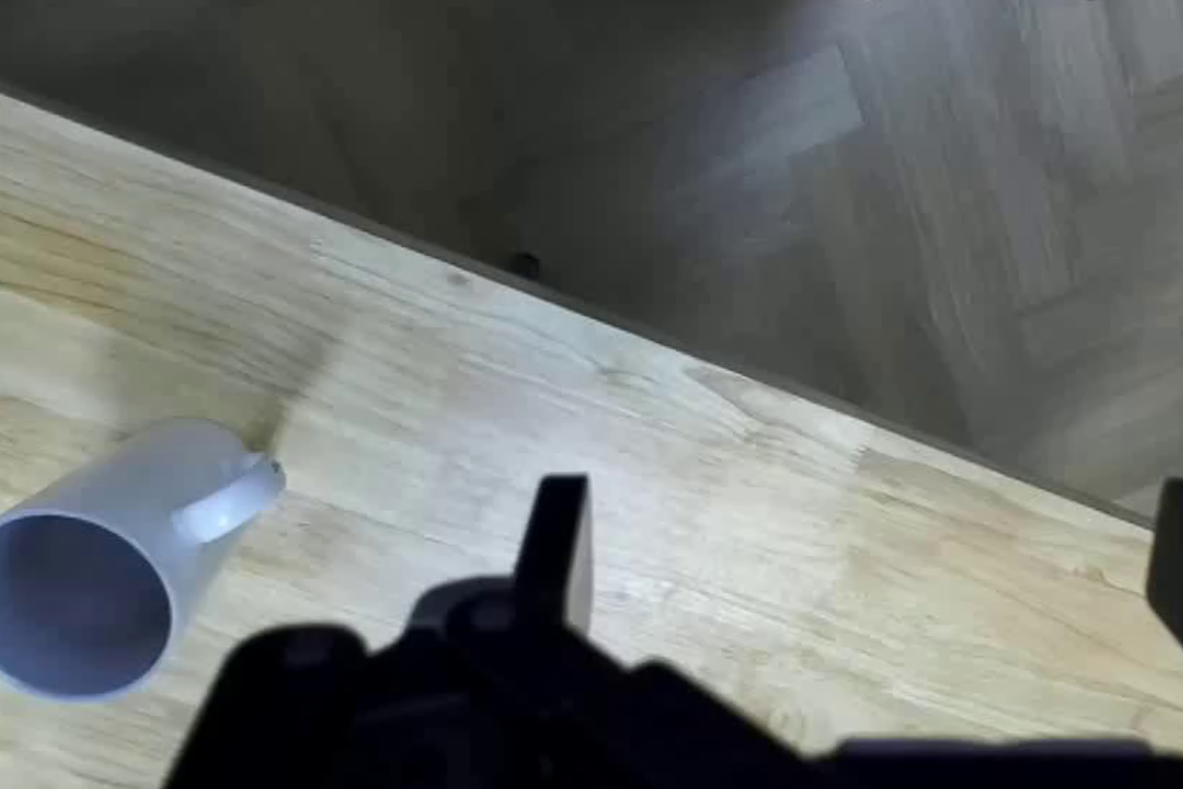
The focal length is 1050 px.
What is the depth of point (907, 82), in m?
1.16
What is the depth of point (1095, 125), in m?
1.19
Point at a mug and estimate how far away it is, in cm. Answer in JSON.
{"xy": [87, 568], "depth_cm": 46.9}
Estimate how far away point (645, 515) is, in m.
0.54
